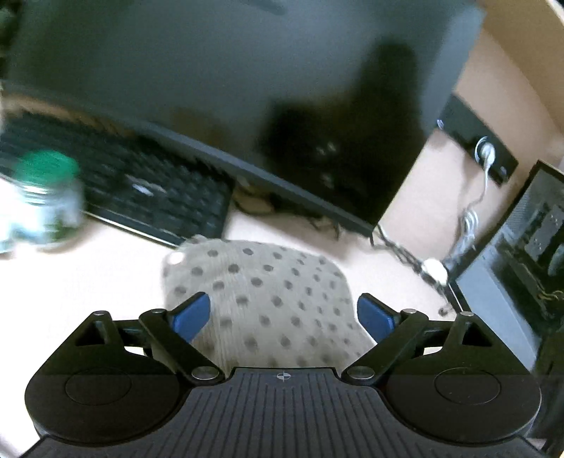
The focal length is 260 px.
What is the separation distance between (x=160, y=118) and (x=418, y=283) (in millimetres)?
568

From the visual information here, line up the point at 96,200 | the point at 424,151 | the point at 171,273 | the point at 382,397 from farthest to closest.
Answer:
the point at 424,151 → the point at 96,200 → the point at 171,273 → the point at 382,397

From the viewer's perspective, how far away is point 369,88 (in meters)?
0.244

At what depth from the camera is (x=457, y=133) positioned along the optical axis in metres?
0.419

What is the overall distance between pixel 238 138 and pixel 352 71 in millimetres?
148

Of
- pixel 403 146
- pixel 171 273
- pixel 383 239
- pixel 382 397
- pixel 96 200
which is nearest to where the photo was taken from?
pixel 382 397

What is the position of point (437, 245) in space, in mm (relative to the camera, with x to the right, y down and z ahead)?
(388, 19, 582)

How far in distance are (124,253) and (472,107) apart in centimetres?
64.2

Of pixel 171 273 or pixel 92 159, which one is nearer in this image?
pixel 171 273

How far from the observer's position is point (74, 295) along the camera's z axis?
0.171 metres

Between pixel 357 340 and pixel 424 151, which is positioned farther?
pixel 424 151

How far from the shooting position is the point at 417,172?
0.487 meters

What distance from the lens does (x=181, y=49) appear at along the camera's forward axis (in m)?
0.213

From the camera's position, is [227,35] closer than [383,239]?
Yes

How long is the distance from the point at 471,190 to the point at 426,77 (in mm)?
394

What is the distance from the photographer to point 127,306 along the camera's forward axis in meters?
0.198

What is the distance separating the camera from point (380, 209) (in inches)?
12.59

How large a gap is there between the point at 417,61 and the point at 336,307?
30.0 centimetres

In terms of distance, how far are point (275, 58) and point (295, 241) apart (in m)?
0.272

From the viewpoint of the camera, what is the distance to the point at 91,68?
8.01 inches

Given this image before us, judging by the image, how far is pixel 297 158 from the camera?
288 mm

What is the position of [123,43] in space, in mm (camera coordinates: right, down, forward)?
(-189, -228, 195)

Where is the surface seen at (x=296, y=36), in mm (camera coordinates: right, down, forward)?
(12, -212, 214)
